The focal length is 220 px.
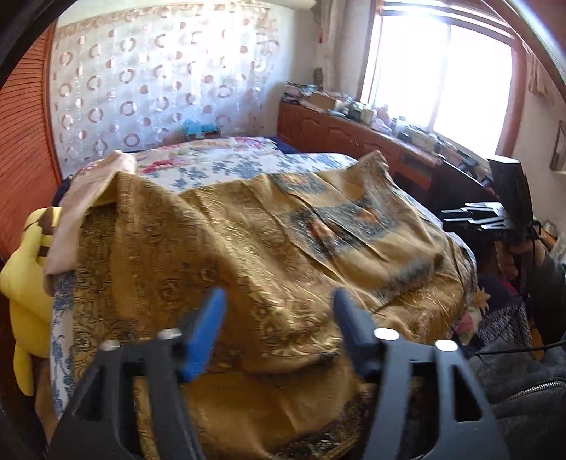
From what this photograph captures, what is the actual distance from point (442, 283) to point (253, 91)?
2.231m

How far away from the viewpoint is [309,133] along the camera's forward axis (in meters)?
1.856

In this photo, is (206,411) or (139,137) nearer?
(206,411)

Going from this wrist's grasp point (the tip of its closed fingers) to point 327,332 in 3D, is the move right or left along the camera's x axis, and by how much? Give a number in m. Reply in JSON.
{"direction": "right", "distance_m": 0.040}

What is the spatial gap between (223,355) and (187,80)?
6.966ft

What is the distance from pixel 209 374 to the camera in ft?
0.479

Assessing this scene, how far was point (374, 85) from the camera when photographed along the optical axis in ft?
5.064

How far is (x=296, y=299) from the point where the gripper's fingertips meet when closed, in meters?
0.063

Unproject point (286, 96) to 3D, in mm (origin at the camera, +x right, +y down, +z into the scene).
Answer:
(94, -1503, 1984)

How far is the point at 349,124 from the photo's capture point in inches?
57.27

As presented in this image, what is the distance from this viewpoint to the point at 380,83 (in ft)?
4.923

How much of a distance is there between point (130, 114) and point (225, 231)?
1.959 meters

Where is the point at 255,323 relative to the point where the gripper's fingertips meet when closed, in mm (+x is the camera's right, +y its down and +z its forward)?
(-16, 30, 23)

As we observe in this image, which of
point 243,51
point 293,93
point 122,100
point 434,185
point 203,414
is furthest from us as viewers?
point 293,93

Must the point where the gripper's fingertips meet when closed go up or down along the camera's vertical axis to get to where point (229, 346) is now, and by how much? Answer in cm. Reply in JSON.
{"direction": "down", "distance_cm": 5.3}

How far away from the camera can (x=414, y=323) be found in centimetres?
17.6

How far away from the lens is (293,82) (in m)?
1.939

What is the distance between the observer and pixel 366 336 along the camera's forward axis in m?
0.069

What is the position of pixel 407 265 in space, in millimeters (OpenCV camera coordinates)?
(171, 37, 249)

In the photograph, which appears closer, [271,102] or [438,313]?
[438,313]

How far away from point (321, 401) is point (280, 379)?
1.48 inches

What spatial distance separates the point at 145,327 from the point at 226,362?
76 millimetres

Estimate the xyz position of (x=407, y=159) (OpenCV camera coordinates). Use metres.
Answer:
(0.833, -0.499, 1.151)

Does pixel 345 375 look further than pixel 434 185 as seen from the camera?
No

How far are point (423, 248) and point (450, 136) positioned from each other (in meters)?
1.623

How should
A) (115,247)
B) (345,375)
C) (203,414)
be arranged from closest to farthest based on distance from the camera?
(203,414) < (345,375) < (115,247)

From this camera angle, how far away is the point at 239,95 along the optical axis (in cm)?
177.7
